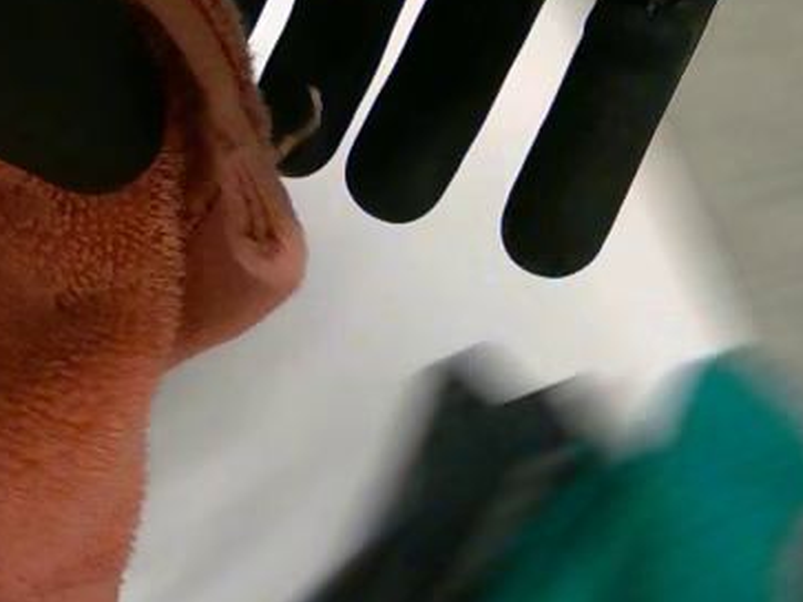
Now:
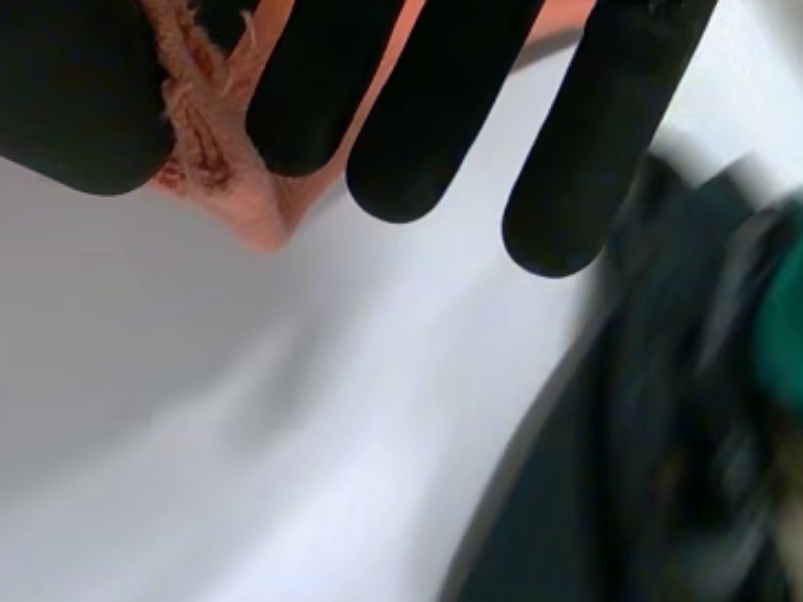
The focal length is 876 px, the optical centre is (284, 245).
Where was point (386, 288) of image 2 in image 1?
[167, 480]
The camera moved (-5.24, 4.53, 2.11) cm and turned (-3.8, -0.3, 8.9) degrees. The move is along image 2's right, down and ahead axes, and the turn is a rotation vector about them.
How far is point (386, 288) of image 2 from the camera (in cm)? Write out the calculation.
In image 1: (167, 480)
Lens distortion: small
Corrected for the turn = (167, 480) rotated by (3.8, 0.3, -8.9) degrees = (206, 433)
Parallax in x = 206 − 386 = -180 px
Pixels from centre = 206 − 284 = -78 px
Depth = (focal length × move right − pixels from centre × move ahead) / parallax = (876 × (-5.24) − (-78) × 2.11) / (-180) = (-4590.24 − (-164.58)) / (-180) = -4425.66 / (-180) = 24.6 cm
